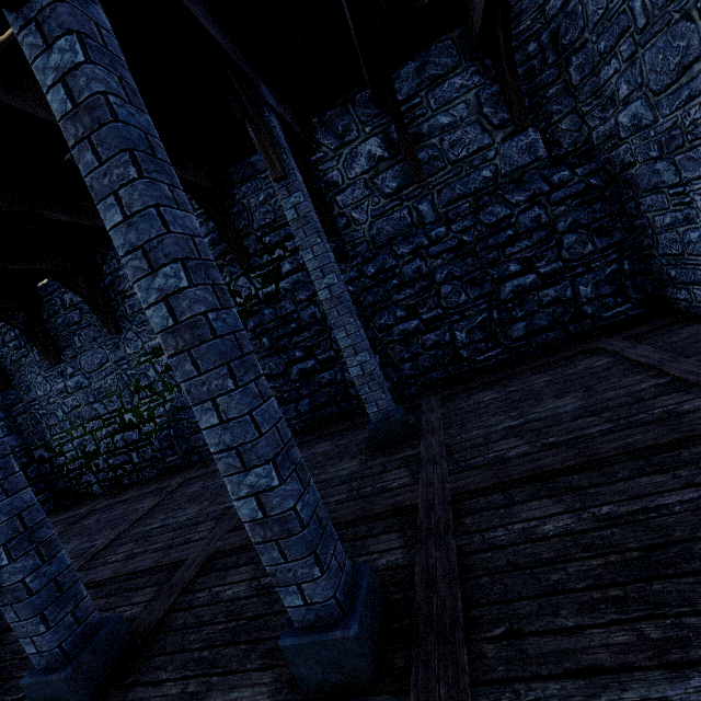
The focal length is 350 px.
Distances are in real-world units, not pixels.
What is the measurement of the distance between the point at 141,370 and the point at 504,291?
8.90 m

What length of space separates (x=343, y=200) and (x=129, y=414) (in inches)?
313

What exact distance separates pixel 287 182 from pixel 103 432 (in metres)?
9.12

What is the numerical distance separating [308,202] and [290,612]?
4.71 m

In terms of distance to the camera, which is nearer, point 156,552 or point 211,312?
point 211,312

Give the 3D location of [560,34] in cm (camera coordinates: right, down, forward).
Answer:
(346, -521, 577)

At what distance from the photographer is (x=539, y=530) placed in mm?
2654

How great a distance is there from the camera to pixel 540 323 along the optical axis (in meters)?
6.36

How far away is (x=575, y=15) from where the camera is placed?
17.9 feet

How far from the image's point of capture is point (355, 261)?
729 centimetres

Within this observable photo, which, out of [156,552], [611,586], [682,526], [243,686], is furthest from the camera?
[156,552]

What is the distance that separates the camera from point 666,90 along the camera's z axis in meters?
4.36

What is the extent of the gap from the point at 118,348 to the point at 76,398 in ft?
7.28

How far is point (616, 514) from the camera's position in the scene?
252 cm

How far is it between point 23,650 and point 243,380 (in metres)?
4.82

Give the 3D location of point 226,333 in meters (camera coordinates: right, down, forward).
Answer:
(-0.72, -0.10, 2.03)

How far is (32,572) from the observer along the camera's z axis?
2.76 meters

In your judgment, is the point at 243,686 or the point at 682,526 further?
the point at 243,686

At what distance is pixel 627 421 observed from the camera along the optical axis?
3514mm

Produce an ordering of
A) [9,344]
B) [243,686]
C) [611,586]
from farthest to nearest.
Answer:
[9,344] → [243,686] → [611,586]

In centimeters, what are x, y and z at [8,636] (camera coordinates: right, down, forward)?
(-427, 357, 437)

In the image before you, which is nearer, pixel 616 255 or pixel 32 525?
pixel 32 525

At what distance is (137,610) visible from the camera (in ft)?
12.4
